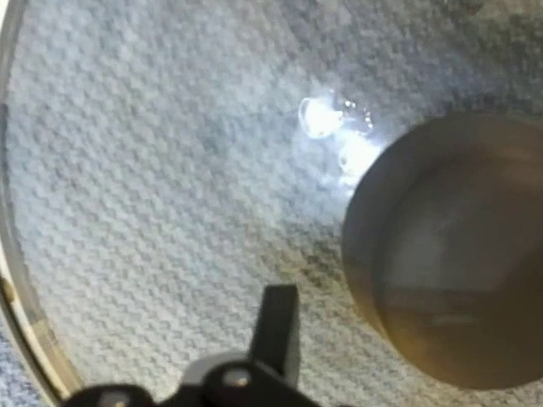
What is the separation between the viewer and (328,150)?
0.188 metres

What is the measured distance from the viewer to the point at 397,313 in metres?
0.141

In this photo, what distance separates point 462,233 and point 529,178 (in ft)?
0.058

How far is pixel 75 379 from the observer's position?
0.708 ft

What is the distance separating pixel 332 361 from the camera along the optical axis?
207mm

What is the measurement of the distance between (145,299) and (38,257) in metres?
0.032

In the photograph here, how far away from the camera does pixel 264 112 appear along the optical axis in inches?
7.39

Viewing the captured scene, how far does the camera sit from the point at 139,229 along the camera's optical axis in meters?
0.201

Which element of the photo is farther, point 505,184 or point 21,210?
point 21,210

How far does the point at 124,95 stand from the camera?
0.625ft

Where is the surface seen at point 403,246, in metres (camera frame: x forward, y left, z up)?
(0.139, -0.027, -0.009)

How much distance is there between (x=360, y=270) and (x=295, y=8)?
7.1cm

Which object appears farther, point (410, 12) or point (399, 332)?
point (410, 12)

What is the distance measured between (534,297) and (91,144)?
12.3 centimetres

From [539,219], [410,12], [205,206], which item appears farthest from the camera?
[205,206]

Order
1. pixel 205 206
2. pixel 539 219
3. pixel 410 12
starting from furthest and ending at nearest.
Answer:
1. pixel 205 206
2. pixel 410 12
3. pixel 539 219

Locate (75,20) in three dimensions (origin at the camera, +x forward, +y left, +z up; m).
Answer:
(0.187, 0.049, 0.046)

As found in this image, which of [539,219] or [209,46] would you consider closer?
[539,219]

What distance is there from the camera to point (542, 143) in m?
0.146

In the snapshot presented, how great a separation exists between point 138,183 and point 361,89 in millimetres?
66

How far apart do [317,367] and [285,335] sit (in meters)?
0.082

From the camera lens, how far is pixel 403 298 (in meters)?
0.140

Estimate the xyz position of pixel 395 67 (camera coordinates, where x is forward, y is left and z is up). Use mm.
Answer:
(180, -33, 36)
